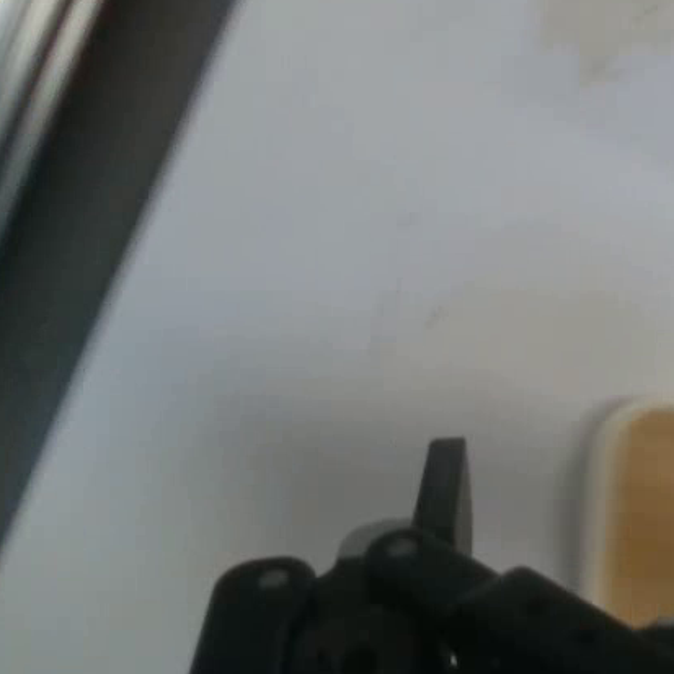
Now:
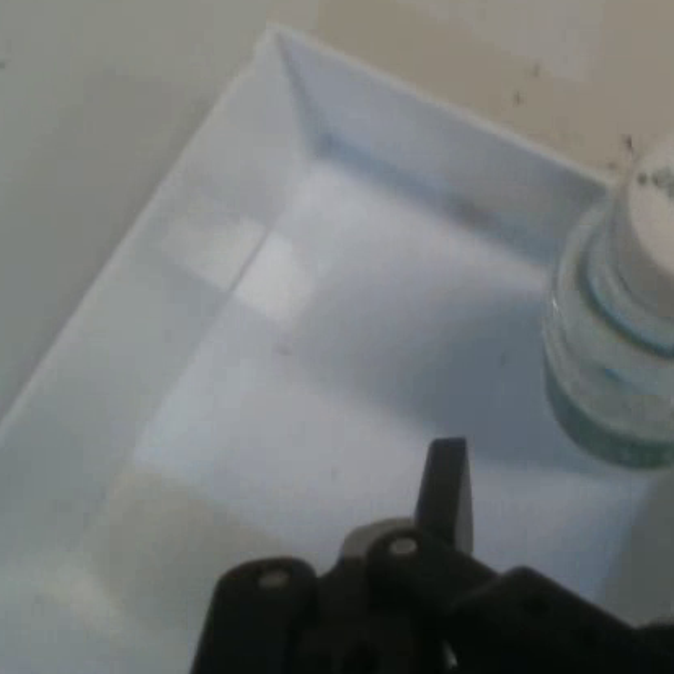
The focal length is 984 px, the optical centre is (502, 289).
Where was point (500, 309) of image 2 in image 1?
out of view
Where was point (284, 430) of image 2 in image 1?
out of view
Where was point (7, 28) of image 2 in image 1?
out of view
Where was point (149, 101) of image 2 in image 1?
out of view
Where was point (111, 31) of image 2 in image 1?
out of view
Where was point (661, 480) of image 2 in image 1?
out of view
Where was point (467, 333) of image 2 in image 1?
out of view
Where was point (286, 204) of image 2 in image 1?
out of view
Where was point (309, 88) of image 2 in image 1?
out of view
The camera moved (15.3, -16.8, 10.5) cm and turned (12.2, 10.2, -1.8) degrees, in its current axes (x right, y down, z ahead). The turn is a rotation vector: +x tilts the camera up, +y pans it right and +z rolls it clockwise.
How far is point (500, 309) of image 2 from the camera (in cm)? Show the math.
Same point in image 1: out of view, so can't triangulate
Estimated depth ≈ 37.7 cm
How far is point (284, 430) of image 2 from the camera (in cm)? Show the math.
Same point in image 1: out of view, so can't triangulate
Estimated depth ≈ 36.4 cm
